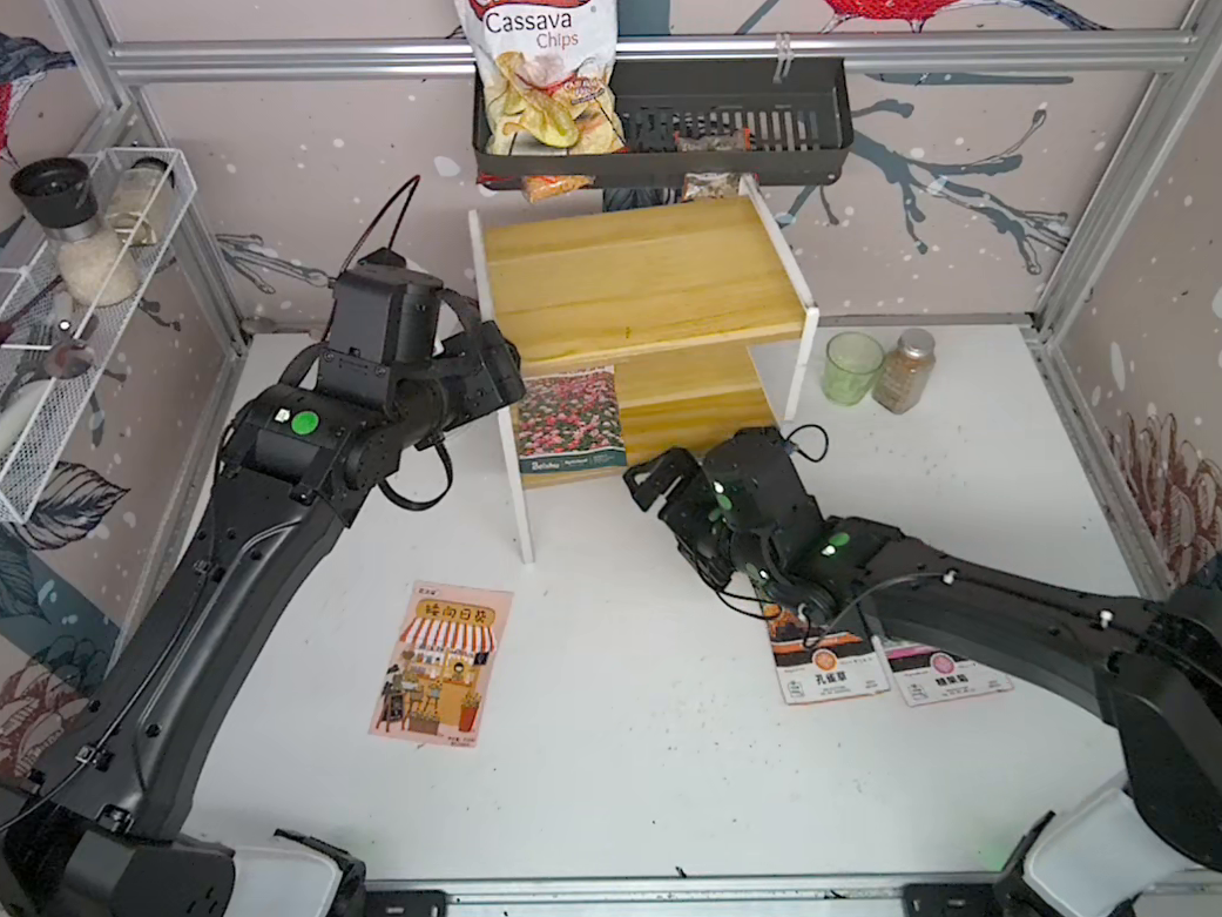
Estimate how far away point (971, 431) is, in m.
1.113
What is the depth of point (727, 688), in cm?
89.4
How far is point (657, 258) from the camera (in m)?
0.831
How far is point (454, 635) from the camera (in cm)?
93.2
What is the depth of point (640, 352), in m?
0.750
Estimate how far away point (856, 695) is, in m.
0.887
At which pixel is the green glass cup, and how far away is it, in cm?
(852, 358), 113.9 cm
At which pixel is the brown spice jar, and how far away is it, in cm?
(904, 373), 107.3 cm
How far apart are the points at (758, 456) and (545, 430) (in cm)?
30.8
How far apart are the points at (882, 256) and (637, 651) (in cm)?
67.0
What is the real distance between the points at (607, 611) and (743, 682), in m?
0.166
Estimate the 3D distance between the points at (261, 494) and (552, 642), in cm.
52.1
